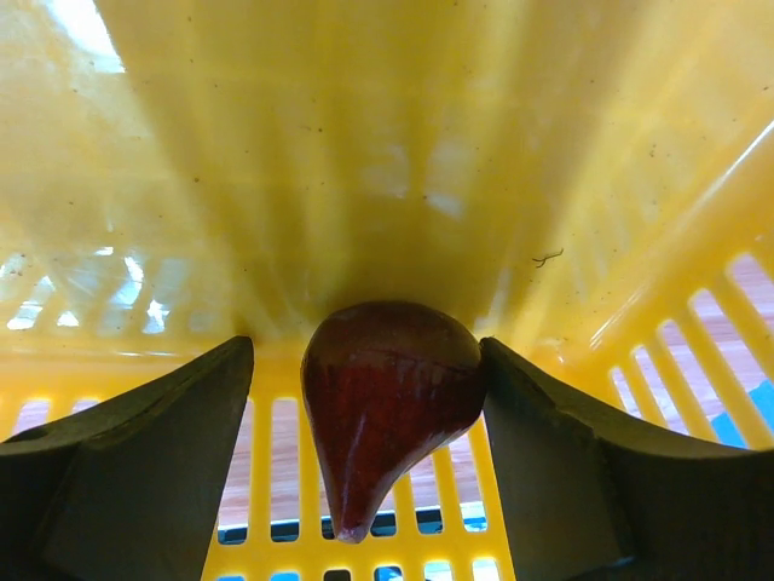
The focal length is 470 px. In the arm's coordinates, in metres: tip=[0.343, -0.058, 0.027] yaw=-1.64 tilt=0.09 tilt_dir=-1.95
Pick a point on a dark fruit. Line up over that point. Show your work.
Dark fruit: at (387, 401)
Spot straight below the gripper: (362, 336)
Error right in the image ≈ 0.004 m
Error up in the image ≈ 0.023 m (as if seen from straight overhead; perspective puts the point's pixel below the landing spot)
Image right, in the arm's axes = (cos(yaw), sin(yaw)) = (cos(-1.64), sin(-1.64)) = (-0.069, -0.998)
Image up, in the arm's axes = (-sin(yaw), cos(yaw)) = (0.998, -0.069)
Move = error right × image right + error up × image up = 0.004 × (-0.069, -0.998) + 0.023 × (0.998, -0.069) = (0.023, -0.006) m
Target = tip + move = (0.343, -0.058) + (0.023, -0.006) = (0.366, -0.064) m
Length of the move = √(0.023² + (-0.006)²) = 0.024 m
Lined up before the move (within 0.02 m)? 0.024 ≥ 0.02, so no
